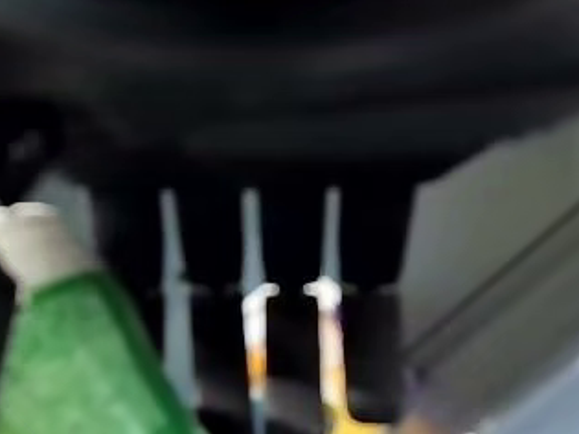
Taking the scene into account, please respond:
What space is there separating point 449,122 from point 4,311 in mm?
58

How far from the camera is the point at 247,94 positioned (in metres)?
0.066

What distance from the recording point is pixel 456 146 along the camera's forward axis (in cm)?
7.5

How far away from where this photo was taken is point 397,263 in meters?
0.104

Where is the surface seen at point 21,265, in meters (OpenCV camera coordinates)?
(-0.039, 0.007, 0.080)

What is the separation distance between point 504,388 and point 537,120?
0.120 metres

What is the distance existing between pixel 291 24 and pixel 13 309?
46mm

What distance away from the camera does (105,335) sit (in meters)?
0.083

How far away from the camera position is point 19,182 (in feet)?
0.245

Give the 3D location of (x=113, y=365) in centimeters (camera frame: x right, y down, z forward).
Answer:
(-2.7, 2.3, 8.2)

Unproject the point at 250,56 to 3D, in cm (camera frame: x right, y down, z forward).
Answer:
(-0.4, -1.6, 6.0)

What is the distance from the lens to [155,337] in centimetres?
9.4

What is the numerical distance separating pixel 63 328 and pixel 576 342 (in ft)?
0.471

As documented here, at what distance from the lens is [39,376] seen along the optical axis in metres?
0.078

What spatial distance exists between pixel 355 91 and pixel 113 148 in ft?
0.106

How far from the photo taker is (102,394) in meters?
0.080

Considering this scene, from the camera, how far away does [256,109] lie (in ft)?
0.224
